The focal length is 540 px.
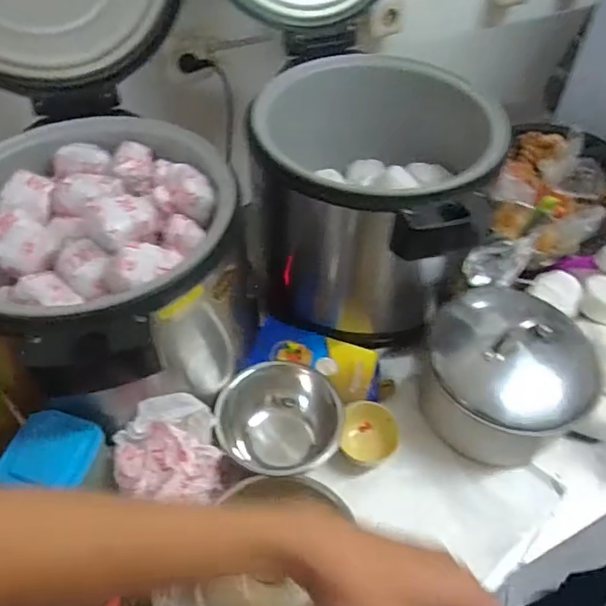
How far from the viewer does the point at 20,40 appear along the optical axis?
2.158 ft

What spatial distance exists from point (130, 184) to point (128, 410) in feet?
0.965

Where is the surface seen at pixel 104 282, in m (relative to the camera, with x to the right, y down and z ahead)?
(-0.229, -0.024, 0.622)

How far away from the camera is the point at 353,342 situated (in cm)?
88.2

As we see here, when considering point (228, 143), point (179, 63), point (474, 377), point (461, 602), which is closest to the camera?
point (461, 602)

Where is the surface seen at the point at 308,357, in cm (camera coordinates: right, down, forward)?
(0.9, 8.7, 85.9)

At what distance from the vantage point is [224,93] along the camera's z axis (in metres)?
1.068

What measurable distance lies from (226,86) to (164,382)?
63.9 centimetres

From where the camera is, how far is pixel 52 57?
68.0 cm

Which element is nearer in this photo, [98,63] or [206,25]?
[98,63]

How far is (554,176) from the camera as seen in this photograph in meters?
1.068

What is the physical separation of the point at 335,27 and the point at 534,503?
76.9 centimetres

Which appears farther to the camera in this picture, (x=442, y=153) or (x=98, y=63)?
(x=442, y=153)

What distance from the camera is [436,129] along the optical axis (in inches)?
34.65

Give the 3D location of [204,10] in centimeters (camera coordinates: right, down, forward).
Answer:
(-17.9, -53.3, 98.5)

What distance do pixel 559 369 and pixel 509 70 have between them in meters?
1.068

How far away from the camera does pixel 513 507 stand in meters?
0.715

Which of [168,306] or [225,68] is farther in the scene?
[225,68]

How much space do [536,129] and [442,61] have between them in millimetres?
310

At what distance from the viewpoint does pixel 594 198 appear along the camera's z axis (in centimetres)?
103.9

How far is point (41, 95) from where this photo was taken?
0.718 meters

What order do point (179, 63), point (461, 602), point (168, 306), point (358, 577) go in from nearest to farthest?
point (358, 577) < point (461, 602) < point (168, 306) < point (179, 63)

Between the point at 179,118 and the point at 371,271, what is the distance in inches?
21.01
